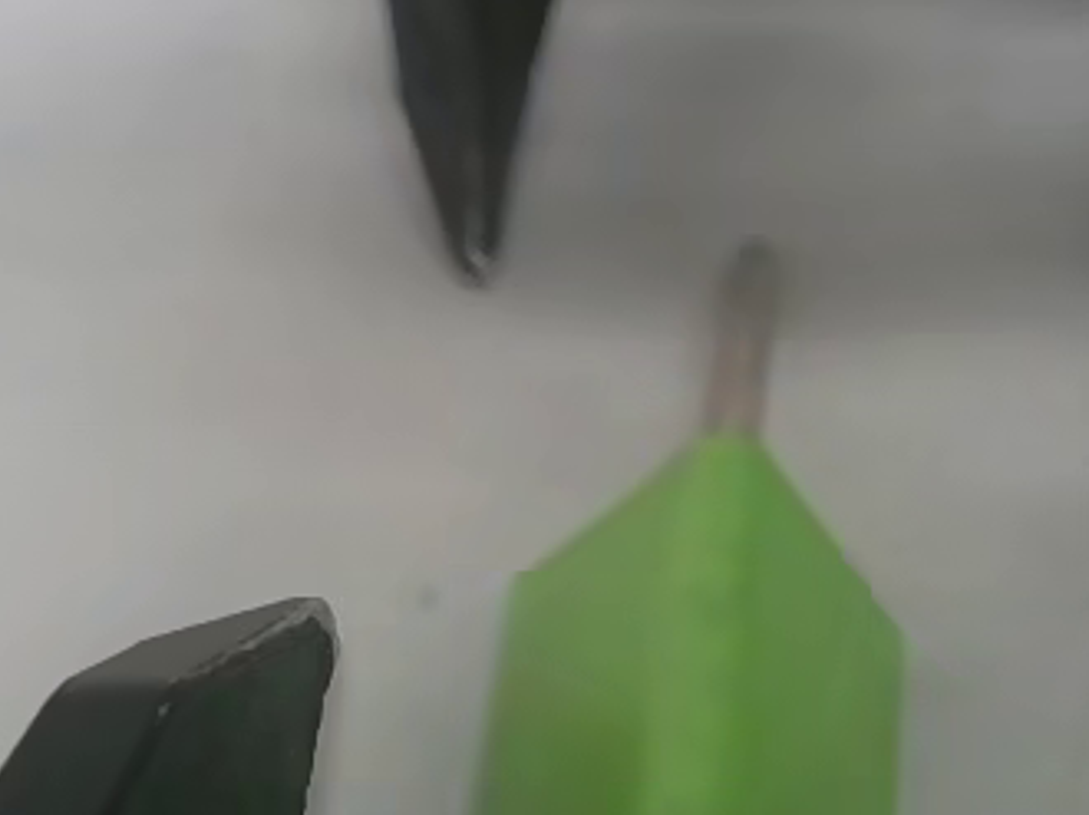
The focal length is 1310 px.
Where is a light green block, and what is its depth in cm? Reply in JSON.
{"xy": [701, 664], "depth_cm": 8.1}
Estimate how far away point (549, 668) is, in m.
0.096
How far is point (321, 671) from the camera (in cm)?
9.6
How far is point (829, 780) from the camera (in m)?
0.089
